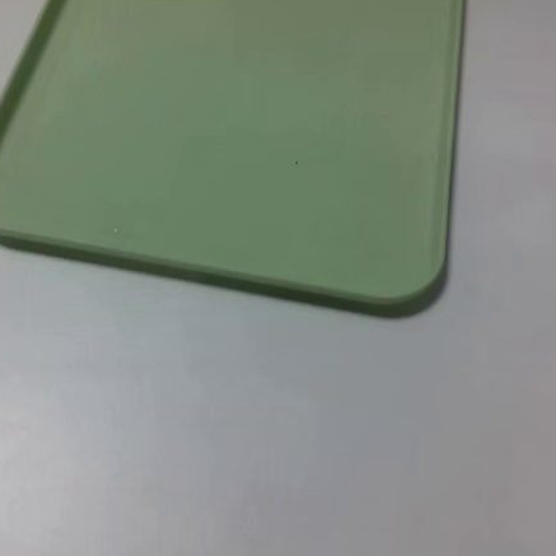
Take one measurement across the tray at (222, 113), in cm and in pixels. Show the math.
Physical size ≈ 25.6 cm
Edge pixels: (4, 96), (454, 128)
Apparent size = √((454 - 4)² + (128 - 96)²) = 451 px
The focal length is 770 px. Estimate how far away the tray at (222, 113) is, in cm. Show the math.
Distance from the camera = focal length · physical size / apparent size = 770 · 25.6 / 451 = 43.7 cm
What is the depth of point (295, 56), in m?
0.471
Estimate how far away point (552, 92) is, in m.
0.461
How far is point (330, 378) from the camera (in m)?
0.359
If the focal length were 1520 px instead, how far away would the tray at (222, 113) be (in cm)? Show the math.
Distance from the camera = focal length · physical size / apparent size = 1520 · 25.6 / 451 = 86.3 cm
